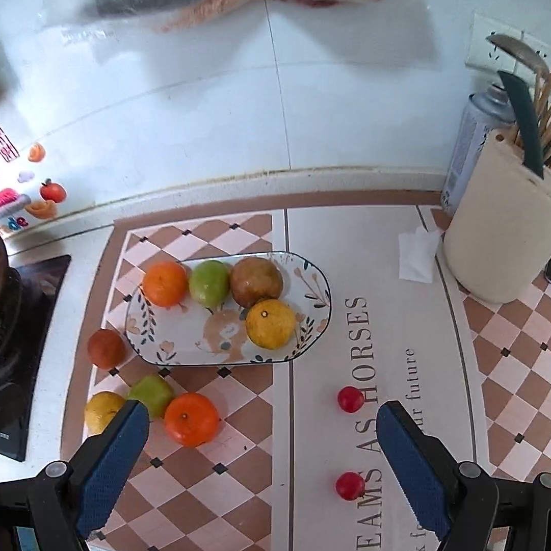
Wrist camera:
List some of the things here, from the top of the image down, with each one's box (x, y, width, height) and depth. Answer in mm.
- metal spray can: [441, 84, 74, 132], 259 mm
- white tissue: [399, 226, 42, 57], 395 mm
- white patterned plate: [125, 252, 206, 113], 413 mm
- brown kiwi fruit: [230, 256, 53, 52], 368 mm
- green apple: [189, 260, 41, 48], 386 mm
- yellow orange fruit: [245, 299, 52, 51], 343 mm
- green apple: [127, 374, 48, 47], 344 mm
- small red ball: [337, 386, 28, 28], 328 mm
- yellow orange fruit: [84, 391, 42, 44], 331 mm
- small red ball: [335, 472, 31, 29], 286 mm

